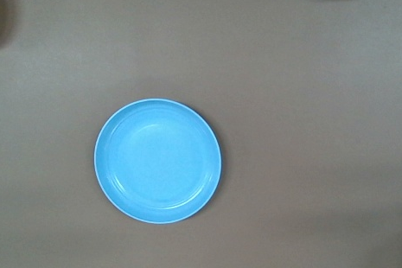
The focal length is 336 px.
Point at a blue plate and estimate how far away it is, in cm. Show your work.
Location: (158, 160)
Edges: (94, 161), (221, 161)
Apparent size = 221 - 94 = 127 px
Real size ~ 20.2 cm
Depth = focal length * real size / apparent size = 336 * 20.2 / 127 = 53.4 cm
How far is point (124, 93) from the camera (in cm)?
52.5
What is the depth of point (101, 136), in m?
0.520
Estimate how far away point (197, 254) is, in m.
0.579
